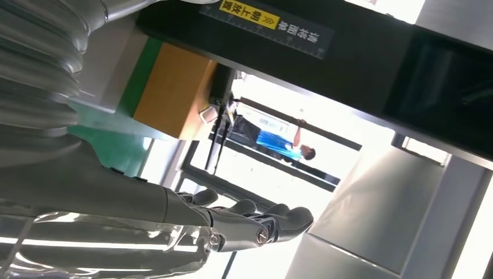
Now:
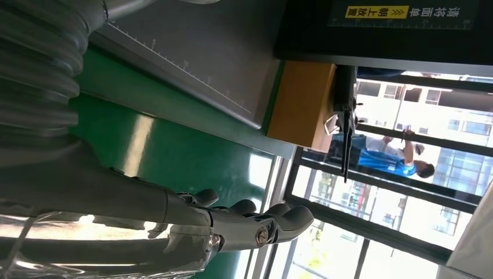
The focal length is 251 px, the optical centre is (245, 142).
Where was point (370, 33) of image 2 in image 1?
[240, 35]
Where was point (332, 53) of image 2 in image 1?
[199, 47]
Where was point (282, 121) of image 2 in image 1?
[152, 105]
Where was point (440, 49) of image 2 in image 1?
[296, 71]
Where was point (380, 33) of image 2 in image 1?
[249, 38]
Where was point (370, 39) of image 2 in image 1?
[238, 42]
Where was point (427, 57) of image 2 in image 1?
[284, 76]
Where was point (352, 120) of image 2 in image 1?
[227, 114]
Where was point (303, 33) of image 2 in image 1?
[173, 13]
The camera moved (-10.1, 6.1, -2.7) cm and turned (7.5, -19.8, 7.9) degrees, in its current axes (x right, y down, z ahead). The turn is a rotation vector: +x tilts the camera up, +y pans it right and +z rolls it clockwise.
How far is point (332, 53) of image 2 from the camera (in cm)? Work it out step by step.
Match in image 1: (199, 47)
Lens distortion: small
Corrected for the turn = (199, 47) rotated by (-7.5, 19.8, -7.9) degrees = (277, 85)
Parallax in x = 277 − 332 = -55 px
Pixels from centre = 277 − 245 = 32 px
Depth = (focal length × move right − pixels from centre × move ahead) / parallax = (251 × (-10.1) − 32 × (-2.7)) / (-55) = (-2535.1 − (-86.4)) / (-55) = -2448.7 / (-55) = 44.5 cm
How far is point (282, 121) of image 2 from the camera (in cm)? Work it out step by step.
Match in image 1: (152, 105)
Lens distortion: small
Corrected for the turn = (152, 105) rotated by (-7.5, 19.8, -7.9) degrees = (241, 146)
Parallax in x = 241 − 282 = -41 px
Pixels from centre = 241 − 245 = -4 px
Depth = (focal length × move right − pixels from centre × move ahead) / parallax = (251 × (-10.1) − (-4) × (-2.7)) / (-41) = (-2535.1 − 10.8) / (-41) = -2545.9 / (-41) = 62.1 cm
